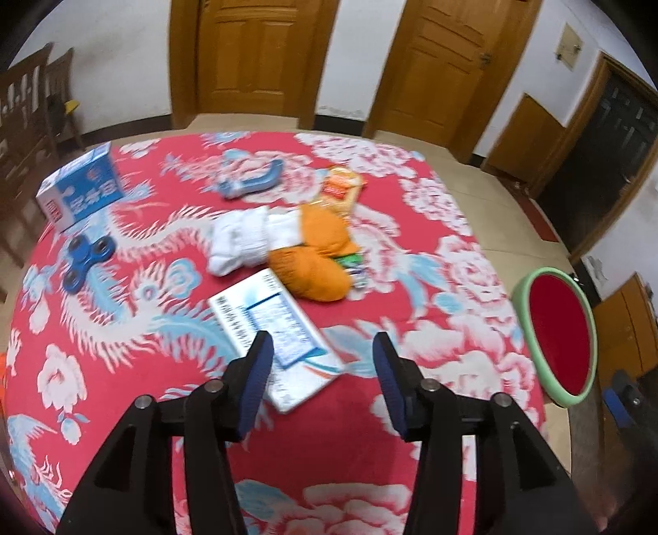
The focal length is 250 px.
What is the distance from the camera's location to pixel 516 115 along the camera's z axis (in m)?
1.315

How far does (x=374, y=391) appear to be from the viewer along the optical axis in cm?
16.0

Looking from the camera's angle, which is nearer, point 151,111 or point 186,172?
point 186,172

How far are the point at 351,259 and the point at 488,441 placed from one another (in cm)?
16.0

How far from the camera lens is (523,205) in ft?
5.657

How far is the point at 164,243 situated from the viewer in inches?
7.67

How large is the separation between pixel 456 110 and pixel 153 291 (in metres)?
2.297

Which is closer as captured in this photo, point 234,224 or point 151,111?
point 234,224

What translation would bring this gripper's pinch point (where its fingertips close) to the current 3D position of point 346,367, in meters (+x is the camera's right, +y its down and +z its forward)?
(0.015, 0.031, 0.037)

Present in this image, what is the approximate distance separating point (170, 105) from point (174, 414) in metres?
1.877

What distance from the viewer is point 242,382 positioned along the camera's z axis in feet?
0.261

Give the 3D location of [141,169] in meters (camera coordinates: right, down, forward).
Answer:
(-0.244, -0.136, 0.249)

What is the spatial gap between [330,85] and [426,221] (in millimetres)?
1481

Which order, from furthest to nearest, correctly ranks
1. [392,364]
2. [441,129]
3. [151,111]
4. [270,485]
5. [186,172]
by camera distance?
[441,129] → [151,111] → [186,172] → [270,485] → [392,364]

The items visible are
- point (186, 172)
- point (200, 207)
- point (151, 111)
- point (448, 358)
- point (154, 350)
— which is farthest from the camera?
point (151, 111)

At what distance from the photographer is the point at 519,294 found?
11.96 inches

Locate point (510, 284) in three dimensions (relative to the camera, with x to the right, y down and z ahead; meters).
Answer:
(0.968, 0.065, 1.071)

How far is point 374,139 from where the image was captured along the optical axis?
1.623 m

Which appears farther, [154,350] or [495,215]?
[495,215]

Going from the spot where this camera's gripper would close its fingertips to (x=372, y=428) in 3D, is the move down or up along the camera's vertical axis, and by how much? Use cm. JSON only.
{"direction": "down", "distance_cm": 7.0}

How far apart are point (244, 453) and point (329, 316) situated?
0.117 m

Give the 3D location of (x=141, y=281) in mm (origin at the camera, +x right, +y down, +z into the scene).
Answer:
(-154, 8, 171)

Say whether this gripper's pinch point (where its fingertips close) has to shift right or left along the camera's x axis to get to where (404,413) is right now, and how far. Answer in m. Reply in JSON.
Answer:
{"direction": "right", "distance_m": 0.025}

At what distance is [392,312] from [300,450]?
4.99 inches

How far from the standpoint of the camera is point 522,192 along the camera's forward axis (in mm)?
1815

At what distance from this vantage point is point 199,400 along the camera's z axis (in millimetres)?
66

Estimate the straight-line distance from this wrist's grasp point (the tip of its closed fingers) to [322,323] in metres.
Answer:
0.054
